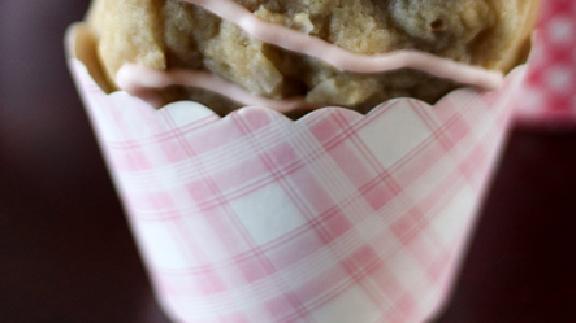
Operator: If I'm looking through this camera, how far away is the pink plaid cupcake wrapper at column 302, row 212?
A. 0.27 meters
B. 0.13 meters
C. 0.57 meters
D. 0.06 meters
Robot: A. 0.27 meters
